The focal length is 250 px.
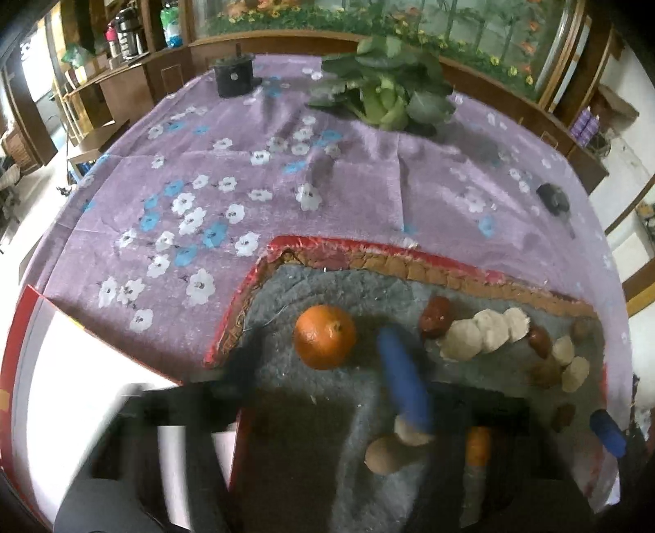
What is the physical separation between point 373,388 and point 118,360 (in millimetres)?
168

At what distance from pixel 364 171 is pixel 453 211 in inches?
3.69

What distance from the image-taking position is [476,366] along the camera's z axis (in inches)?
5.59

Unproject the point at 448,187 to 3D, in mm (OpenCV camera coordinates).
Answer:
(125, -80, 224)

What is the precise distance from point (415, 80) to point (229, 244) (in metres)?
0.25

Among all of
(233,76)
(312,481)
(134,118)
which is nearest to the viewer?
(312,481)

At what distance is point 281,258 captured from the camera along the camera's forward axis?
0.544 ft

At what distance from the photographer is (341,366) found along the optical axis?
0.453 ft

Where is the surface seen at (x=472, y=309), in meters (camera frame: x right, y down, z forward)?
(0.107, 0.030, 0.159)

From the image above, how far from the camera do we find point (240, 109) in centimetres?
28.0

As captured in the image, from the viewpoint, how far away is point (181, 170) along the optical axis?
216mm

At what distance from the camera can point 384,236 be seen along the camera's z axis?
18.8cm

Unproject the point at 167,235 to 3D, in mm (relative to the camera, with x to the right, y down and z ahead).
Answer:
(-130, -27, 178)

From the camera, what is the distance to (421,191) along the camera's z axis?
8.66 inches

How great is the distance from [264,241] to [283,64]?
433 mm

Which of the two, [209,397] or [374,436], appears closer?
[209,397]

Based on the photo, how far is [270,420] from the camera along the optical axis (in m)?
0.12

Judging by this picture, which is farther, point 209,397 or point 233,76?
point 233,76

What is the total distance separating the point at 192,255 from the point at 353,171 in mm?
159

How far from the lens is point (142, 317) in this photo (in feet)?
0.47

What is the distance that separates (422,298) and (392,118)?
0.675ft

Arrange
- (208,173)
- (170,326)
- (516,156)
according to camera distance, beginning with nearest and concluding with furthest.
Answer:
1. (170,326)
2. (208,173)
3. (516,156)

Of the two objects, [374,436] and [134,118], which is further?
[134,118]
